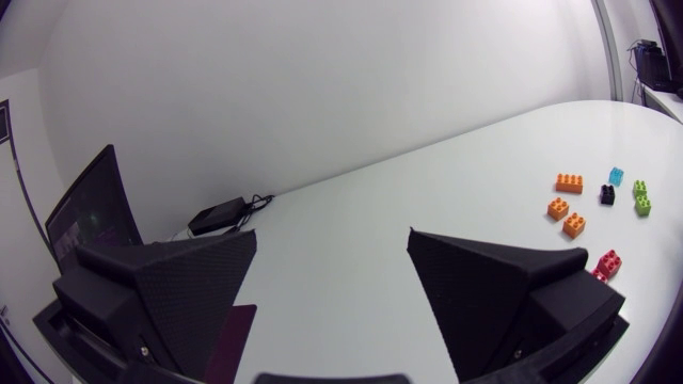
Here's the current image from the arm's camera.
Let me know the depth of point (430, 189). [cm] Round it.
53 centimetres
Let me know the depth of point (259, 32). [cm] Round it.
68 centimetres
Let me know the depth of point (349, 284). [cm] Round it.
37 centimetres
